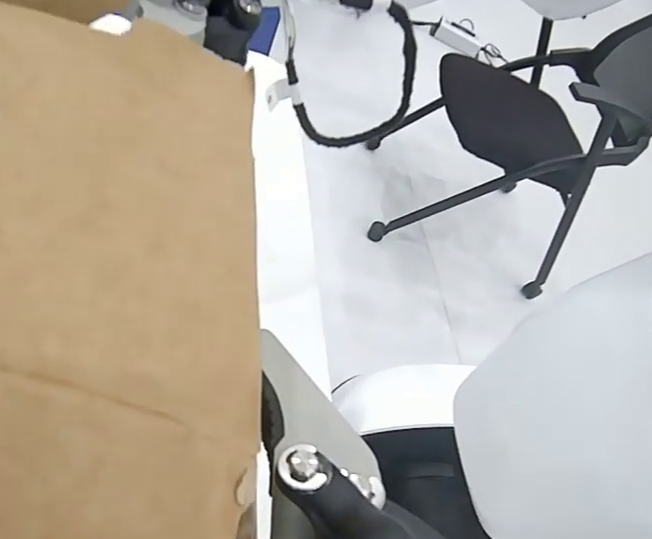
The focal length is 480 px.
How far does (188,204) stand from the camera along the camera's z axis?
96mm

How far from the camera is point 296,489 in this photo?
77 millimetres

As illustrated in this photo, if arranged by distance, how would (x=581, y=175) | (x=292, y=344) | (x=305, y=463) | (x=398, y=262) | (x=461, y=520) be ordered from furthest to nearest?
(x=398, y=262) > (x=581, y=175) > (x=461, y=520) > (x=292, y=344) > (x=305, y=463)

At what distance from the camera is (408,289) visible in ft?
4.994

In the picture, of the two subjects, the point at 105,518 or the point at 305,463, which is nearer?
the point at 105,518

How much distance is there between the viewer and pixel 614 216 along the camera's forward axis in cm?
230.4

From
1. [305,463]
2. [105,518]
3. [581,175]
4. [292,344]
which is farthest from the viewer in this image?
[581,175]

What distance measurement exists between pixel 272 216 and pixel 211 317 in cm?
41.6

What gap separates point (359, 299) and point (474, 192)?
42.9 centimetres

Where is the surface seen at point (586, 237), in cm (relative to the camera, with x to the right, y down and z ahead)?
(103.4, -12.1, 210.3)

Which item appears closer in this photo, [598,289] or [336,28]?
[598,289]

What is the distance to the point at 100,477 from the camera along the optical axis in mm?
53

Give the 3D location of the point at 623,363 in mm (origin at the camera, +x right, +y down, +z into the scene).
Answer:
(176, 56, 304)

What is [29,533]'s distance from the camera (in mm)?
46

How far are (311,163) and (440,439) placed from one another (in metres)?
1.089

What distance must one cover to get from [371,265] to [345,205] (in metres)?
0.236

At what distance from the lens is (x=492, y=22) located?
2.923m

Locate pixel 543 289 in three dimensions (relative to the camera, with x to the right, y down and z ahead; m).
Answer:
(0.748, 0.074, 1.785)

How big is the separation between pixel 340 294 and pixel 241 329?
132.1 cm

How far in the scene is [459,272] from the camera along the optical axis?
1662mm

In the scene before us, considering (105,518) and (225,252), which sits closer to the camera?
(105,518)

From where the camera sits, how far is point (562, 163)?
1.356 meters

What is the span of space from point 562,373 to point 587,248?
6.355 feet
